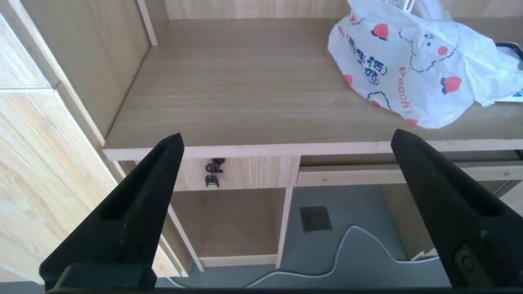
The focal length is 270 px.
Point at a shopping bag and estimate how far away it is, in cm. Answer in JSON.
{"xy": [417, 66], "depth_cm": 37.5}
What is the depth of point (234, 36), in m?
0.64
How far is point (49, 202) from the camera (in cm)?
54.9
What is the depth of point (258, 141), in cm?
42.5
